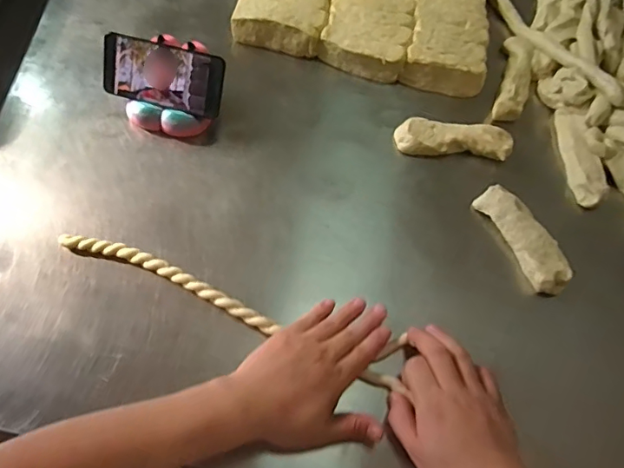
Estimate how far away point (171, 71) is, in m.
0.609
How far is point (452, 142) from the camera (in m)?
0.608
